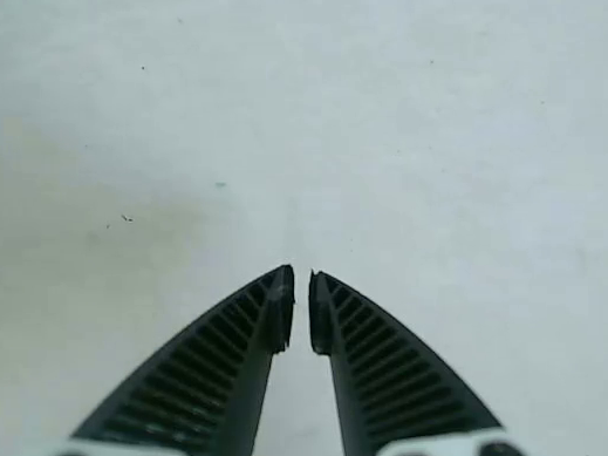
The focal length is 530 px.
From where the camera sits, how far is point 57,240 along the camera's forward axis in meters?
0.167

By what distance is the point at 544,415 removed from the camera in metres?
0.195

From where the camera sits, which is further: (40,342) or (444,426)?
(40,342)

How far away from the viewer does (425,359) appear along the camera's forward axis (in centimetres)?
10.0

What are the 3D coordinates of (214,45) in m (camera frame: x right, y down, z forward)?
(-0.027, -0.055, 0.161)

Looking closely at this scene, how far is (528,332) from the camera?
0.188 m

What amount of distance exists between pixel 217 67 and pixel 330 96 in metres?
0.036

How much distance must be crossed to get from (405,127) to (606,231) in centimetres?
8.3

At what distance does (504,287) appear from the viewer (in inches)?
7.25

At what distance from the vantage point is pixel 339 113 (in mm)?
168

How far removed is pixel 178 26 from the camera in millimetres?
159

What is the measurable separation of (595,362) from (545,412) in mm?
26

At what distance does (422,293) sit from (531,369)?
0.174 feet

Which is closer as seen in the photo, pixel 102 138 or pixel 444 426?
pixel 444 426

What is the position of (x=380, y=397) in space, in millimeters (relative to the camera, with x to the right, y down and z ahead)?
(14, 30, 93)

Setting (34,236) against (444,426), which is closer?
(444,426)

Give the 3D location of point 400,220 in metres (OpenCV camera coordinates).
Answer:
(0.032, -0.002, 0.176)

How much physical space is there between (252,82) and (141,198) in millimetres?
50

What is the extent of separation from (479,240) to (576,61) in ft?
0.220

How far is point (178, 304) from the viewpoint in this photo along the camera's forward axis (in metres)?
0.174

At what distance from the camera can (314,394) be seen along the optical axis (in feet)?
0.602
